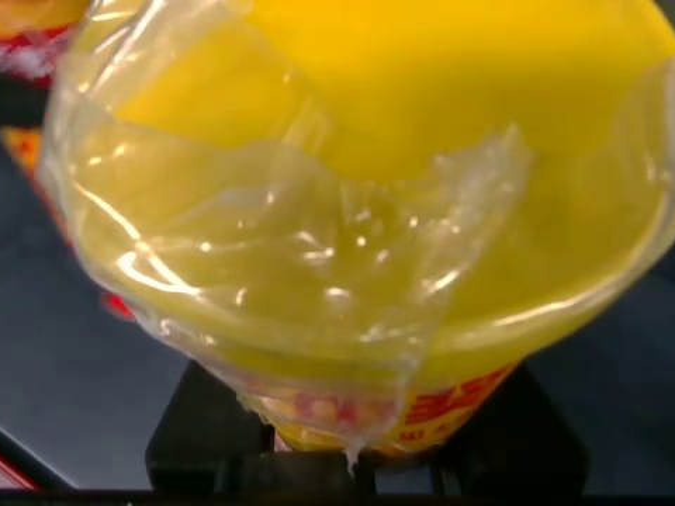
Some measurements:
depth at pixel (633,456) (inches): 9.6
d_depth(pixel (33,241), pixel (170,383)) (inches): 2.2
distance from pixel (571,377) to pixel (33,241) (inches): 13.9
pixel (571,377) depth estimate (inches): 10.5
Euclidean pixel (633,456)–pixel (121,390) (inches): 10.6
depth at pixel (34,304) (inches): 10.8
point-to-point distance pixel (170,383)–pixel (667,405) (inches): 10.6
